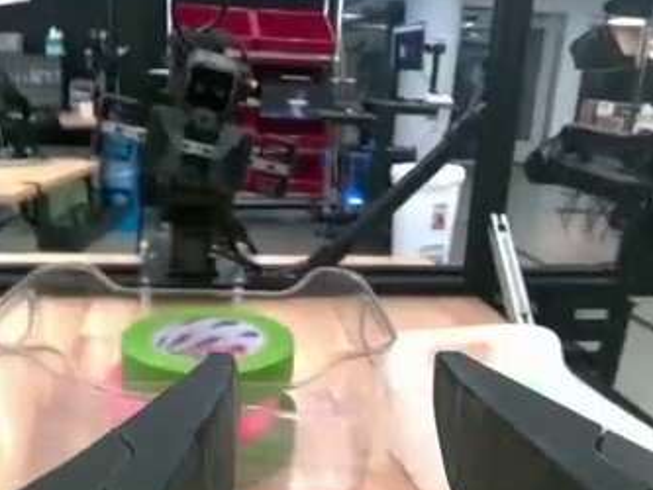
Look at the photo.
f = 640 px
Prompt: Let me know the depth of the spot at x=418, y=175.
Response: 0.77 meters

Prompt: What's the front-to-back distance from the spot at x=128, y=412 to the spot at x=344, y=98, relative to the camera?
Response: 4.37 meters

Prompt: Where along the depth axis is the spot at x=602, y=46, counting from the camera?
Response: 5.22 meters

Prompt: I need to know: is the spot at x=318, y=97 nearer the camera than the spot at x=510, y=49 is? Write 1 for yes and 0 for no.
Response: 0

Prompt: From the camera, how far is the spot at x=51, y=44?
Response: 4.58 meters

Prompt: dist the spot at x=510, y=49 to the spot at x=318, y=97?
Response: 4.06 meters

